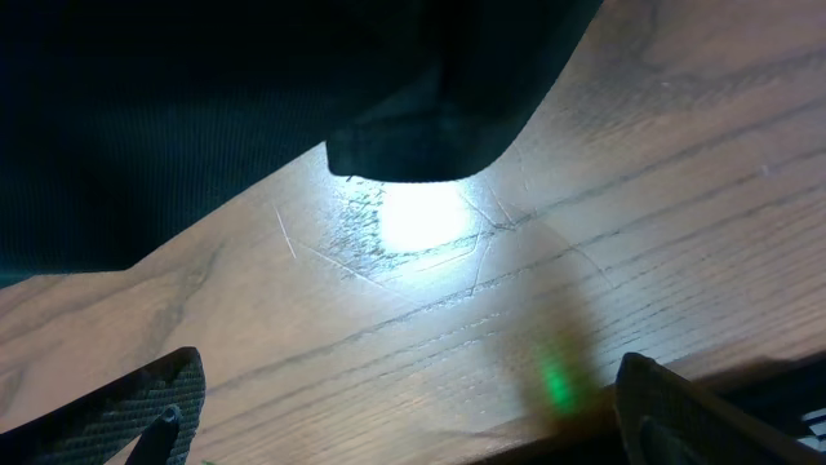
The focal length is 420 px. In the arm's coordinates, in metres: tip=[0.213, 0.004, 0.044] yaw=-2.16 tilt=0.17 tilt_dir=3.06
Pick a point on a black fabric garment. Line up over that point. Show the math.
Black fabric garment: pixel (171, 94)
Where the gripper would land: (395, 235)
Error right in the image ≈ -0.056 m
Error up in the image ≈ 0.053 m
Image right, in the arm's axes = (cos(yaw), sin(yaw)) = (cos(-2.16), sin(-2.16)) = (-0.556, -0.831)
Image up, in the arm's axes = (-sin(yaw), cos(yaw)) = (0.831, -0.556)
Move = error right × image right + error up × image up = -0.056 × (-0.556, -0.831) + 0.053 × (0.831, -0.556) = (0.075, 0.017) m
Goal = tip + move = (0.213, 0.004) + (0.075, 0.017) = (0.288, 0.021) m
Distance to move = √(0.075² + 0.017²) = 0.077 m
Lined up before the move (within 0.02 m)? 0.077 ≥ 0.02, so no
